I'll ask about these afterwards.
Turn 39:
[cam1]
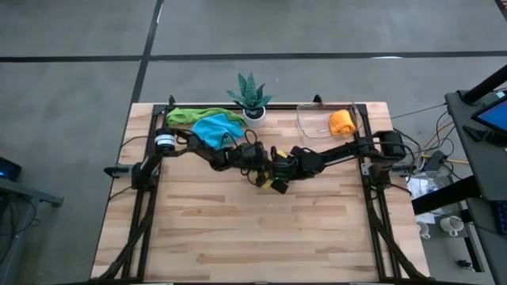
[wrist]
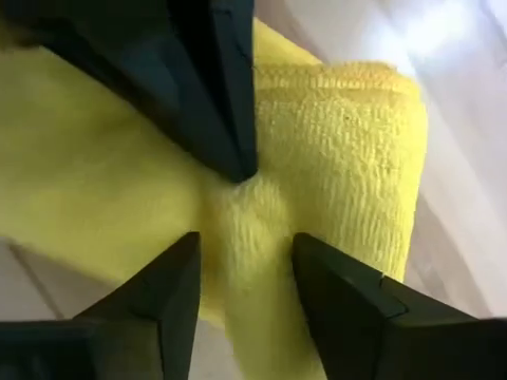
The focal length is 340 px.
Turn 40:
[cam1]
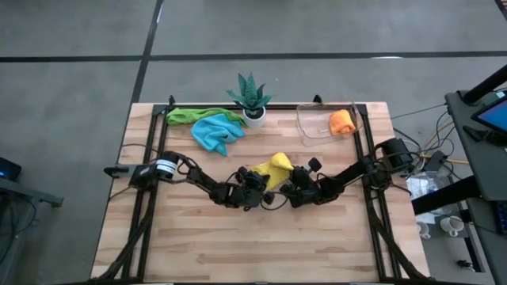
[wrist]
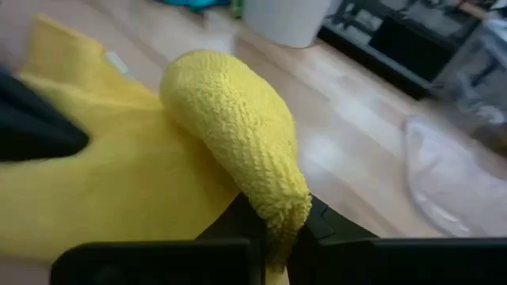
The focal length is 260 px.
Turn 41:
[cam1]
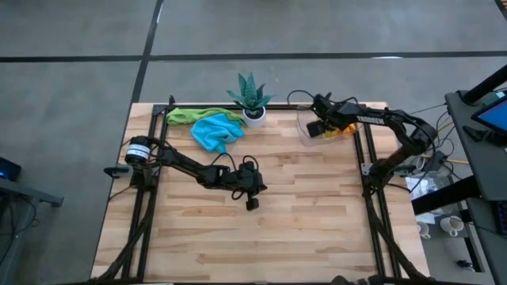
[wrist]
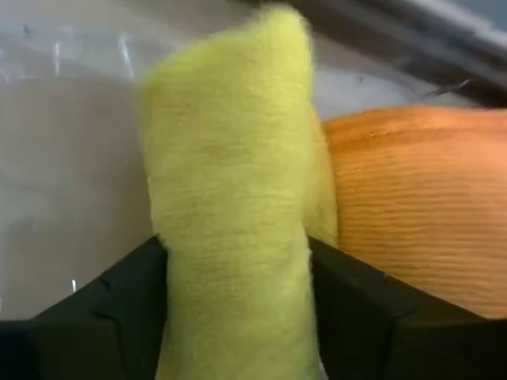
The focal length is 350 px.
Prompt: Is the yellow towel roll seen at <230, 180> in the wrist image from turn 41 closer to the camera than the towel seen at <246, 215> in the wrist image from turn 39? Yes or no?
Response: Yes

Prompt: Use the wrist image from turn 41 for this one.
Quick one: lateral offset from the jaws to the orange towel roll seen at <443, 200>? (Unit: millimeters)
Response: right: 56

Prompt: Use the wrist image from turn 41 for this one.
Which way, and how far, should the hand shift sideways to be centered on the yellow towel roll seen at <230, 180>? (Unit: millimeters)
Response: left: 5

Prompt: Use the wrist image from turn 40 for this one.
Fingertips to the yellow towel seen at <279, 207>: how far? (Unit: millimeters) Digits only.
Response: 37

